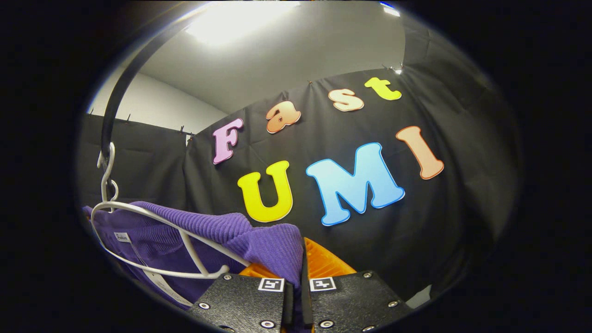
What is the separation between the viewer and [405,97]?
0.603 meters

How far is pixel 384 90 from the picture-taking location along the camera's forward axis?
2.182 ft

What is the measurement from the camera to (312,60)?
5.375ft

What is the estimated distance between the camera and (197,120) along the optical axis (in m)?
1.837

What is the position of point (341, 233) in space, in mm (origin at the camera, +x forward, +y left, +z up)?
(500, -167, -273)

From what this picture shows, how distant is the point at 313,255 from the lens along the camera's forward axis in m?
0.111

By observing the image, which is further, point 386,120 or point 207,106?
point 207,106

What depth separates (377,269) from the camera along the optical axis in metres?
0.389

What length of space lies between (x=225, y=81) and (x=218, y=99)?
0.444 m

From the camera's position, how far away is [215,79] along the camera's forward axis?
1.505 m

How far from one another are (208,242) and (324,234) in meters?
0.501

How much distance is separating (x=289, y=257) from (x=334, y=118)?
29.85 inches

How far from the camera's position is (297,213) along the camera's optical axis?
0.594 m

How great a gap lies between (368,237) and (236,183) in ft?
2.285

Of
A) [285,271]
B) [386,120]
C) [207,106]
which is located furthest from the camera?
[207,106]

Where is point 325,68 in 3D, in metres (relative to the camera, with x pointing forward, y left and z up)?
(1.856, -0.471, 1.883)

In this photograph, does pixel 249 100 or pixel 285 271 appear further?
pixel 249 100
